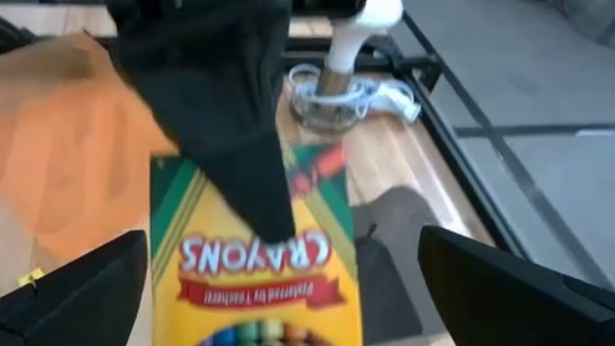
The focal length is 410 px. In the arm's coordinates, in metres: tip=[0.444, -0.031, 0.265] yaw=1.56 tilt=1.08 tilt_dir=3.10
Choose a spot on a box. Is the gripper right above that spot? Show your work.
Box: at (257, 296)
Going straight down, the gripper lands at: (279, 303)
Gap right in the picture ≈ -0.007 m
Gap up in the picture ≈ 0.002 m
Picture right, in the arm's axes = (cos(yaw), sin(yaw)) = (cos(1.56), sin(1.56)) = (0.011, 1.000)
Picture up, in the arm's axes = (-sin(yaw), cos(yaw)) = (-1.000, 0.011)
Move = gap right × picture right + gap up × picture up = -0.007 × (0.011, 1.000) + 0.002 × (-1.000, 0.011) = (-0.002, -0.007) m
Goal = tip + move = (0.444, -0.031) + (-0.002, -0.007) = (0.442, -0.038) m
Distance to move = √((-0.002)² + (-0.007)²) = 0.007 m
Lined up (within 0.02 m)? 0.007 < 0.02, so yes
